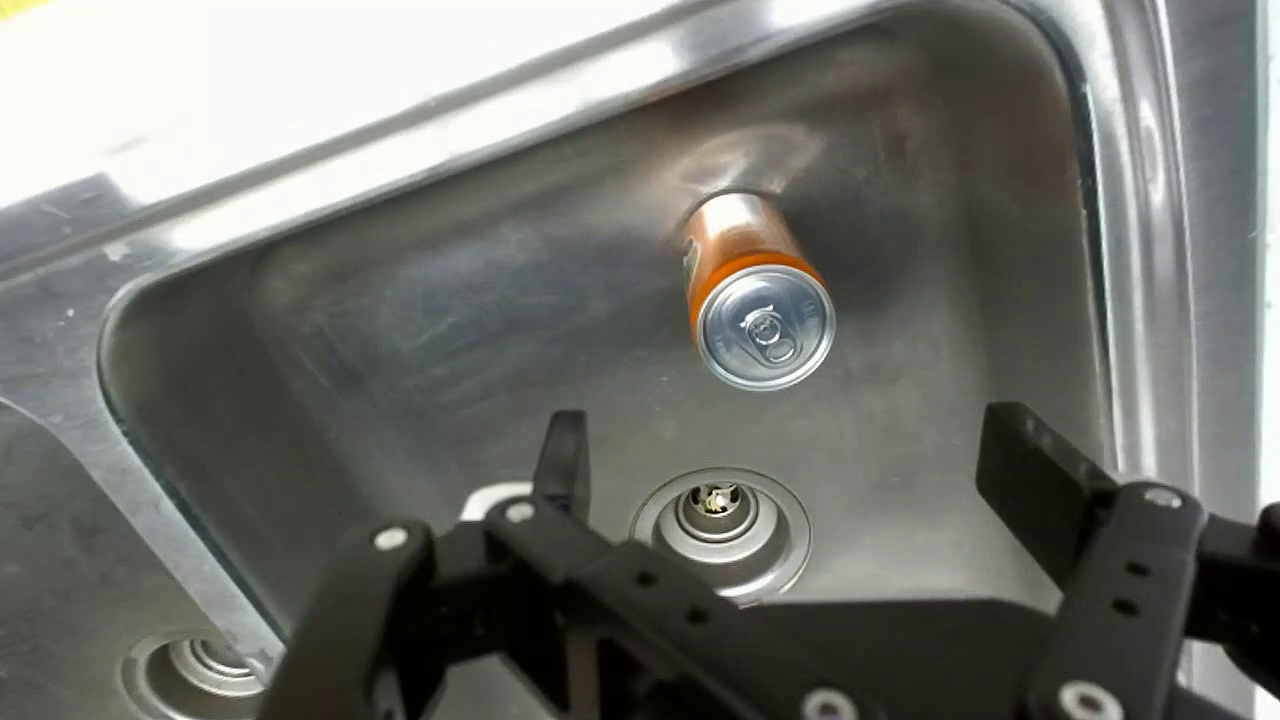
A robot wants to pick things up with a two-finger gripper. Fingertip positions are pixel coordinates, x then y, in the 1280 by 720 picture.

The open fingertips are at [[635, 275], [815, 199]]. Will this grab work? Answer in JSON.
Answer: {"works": false, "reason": "slips"}

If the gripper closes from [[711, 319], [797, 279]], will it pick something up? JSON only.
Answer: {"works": false, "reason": "too_narrow"}

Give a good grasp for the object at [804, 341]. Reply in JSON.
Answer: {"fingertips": [[668, 328], [840, 266]]}

